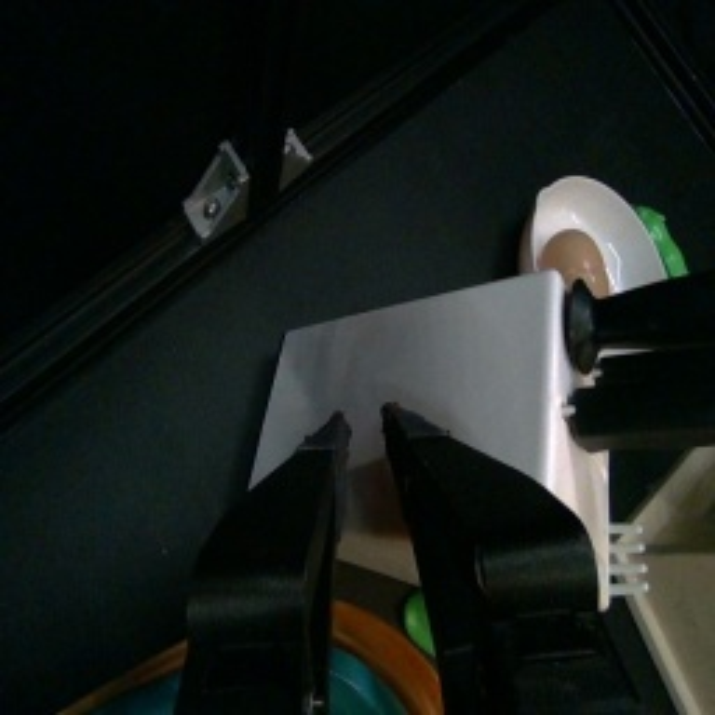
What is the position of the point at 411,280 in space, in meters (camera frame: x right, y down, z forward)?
(0.038, -0.037, 0.266)

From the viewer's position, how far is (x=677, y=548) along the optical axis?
23.1cm

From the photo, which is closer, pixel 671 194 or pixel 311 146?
pixel 311 146

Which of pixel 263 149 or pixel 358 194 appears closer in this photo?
pixel 263 149

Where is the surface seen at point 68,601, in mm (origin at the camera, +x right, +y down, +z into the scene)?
(-118, 76, 180)

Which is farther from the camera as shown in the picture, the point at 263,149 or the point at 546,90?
the point at 546,90

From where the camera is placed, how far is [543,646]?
0.224 feet

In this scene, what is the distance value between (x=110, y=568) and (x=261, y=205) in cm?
14.7

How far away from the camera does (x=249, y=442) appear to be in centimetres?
21.7

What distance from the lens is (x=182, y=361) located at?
0.709 ft

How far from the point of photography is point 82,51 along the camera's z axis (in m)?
0.128

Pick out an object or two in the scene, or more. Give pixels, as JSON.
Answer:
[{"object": "white card", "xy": [423, 392]}]

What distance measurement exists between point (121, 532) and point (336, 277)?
0.476 feet

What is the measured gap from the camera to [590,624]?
70mm

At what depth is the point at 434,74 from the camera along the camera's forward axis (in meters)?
0.283

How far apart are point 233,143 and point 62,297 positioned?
0.301ft

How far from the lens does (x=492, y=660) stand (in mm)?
69

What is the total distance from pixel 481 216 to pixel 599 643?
0.256 meters
